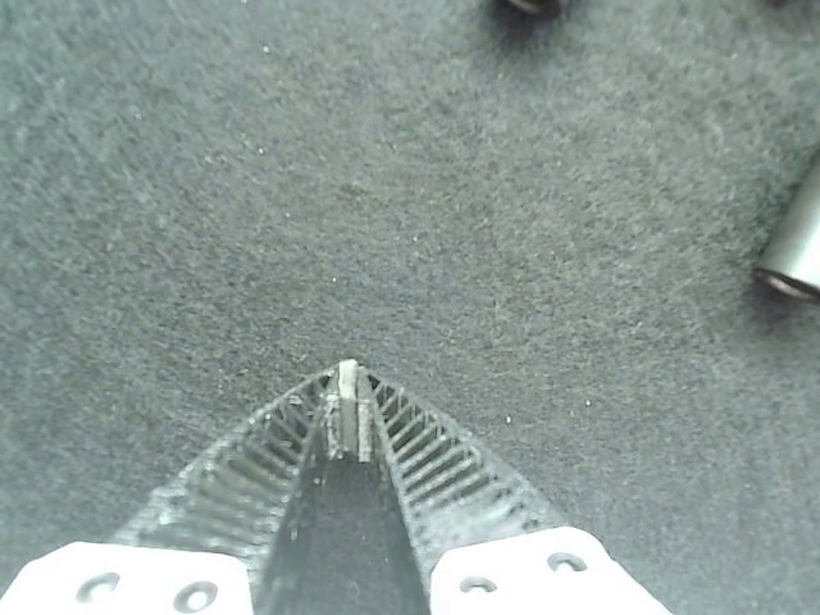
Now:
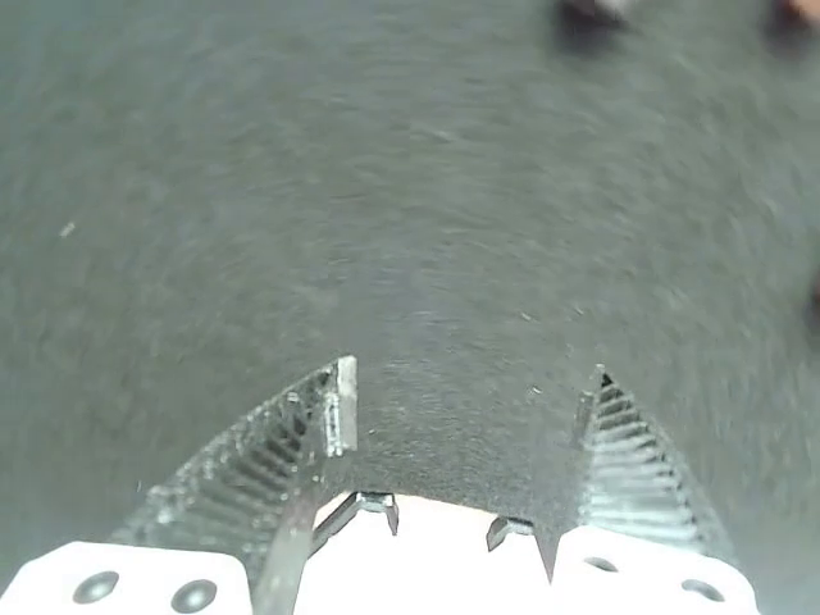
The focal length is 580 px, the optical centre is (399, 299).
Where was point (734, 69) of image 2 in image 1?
[720, 53]
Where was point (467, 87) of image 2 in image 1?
[388, 109]
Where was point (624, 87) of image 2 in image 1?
[585, 88]
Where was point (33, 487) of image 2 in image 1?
out of view
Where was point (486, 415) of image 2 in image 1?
hidden
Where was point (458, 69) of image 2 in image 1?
[374, 89]
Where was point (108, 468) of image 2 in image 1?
out of view
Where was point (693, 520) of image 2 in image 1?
on the gripper
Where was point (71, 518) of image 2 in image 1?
out of view
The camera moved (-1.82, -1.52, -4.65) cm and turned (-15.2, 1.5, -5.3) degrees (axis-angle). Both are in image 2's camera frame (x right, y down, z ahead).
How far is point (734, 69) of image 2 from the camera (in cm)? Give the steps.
Same point in image 1: (720, 53)
Lens distortion: small
Without the rotation = (720, 53) rotated by (15.2, -1.5, 5.3) degrees = (782, -113)
Disparity in y = -113 - 69 = -182 px
Pixels from centre = -113 - 299 = -412 px
Depth = (focal length * move down - pixels from centre * move ahead) / disparity = (580 * (-1.52) - (-412) * (-4.65)) / (-182) = (-881.6 - 1915.8) / (-182) = -2797.4 / (-182) = 15.4 cm
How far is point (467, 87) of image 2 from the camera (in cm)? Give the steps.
Same point in image 1: (388, 109)
Lens distortion: small
Without the rotation = (388, 109) rotated by (15.2, -1.5, 5.3) degrees = (398, -83)
Disparity in y = -83 - 87 = -170 px
Pixels from centre = -83 - 299 = -382 px
Depth = (focal length * move down - pixels from centre * move ahead) / disparity = (580 * (-1.52) - (-382) * (-4.65)) / (-170) = (-881.6 - 1776.3) / (-170) = -2657.9 / (-170) = 15.6 cm
